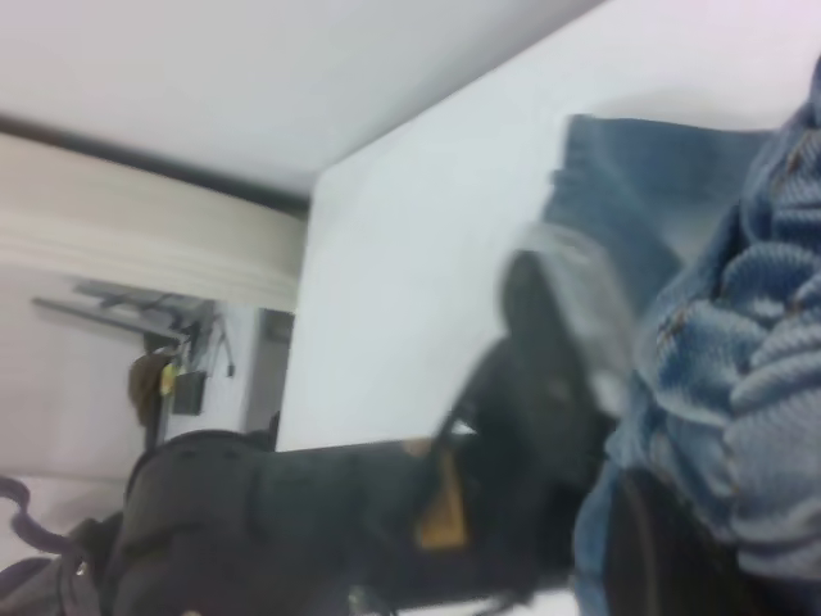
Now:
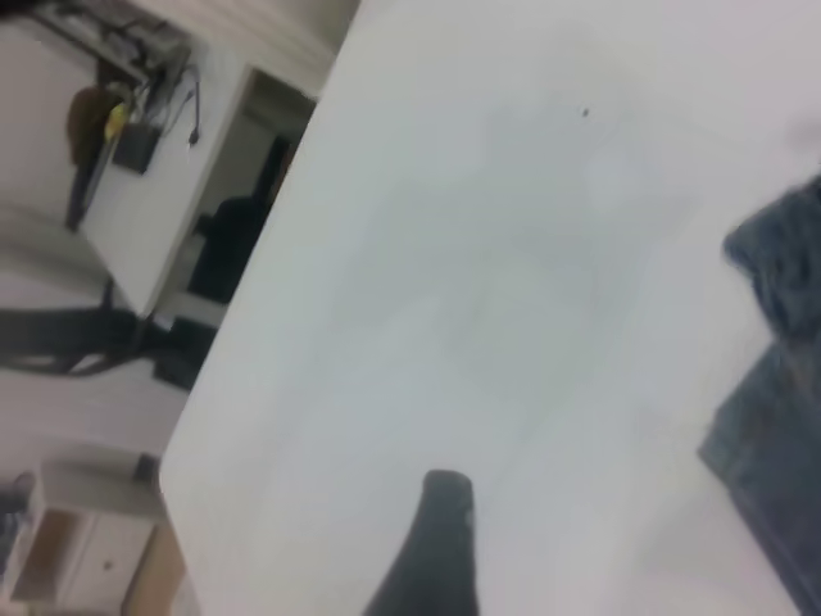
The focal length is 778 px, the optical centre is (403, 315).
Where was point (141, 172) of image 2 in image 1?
[197, 413]
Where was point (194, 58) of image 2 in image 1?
[218, 309]
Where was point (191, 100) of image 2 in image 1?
[223, 343]
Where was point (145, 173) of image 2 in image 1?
[200, 412]
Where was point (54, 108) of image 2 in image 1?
[115, 383]
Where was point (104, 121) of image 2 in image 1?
[159, 381]
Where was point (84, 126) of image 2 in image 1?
[143, 390]
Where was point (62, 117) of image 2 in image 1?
[123, 389]
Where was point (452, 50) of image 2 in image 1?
[357, 264]
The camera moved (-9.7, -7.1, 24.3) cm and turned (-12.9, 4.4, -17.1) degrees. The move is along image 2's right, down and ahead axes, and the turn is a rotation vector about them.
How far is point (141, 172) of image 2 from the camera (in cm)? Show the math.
Same point in image 1: (197, 413)
Lens distortion: small
Corrected for the turn = (197, 413) rotated by (12.9, -4.4, 17.1) degrees = (137, 164)
Disparity in y = 164 - 172 = -8 px, too small to triangulate
Depth: about 185.8 cm
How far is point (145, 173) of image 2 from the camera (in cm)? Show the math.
Same point in image 1: (200, 412)
Lens distortion: small
Corrected for the turn = (200, 412) rotated by (12.9, -4.4, 17.1) degrees = (140, 164)
Disparity in y = 164 - 173 = -9 px, too small to triangulate
Depth: about 182.5 cm
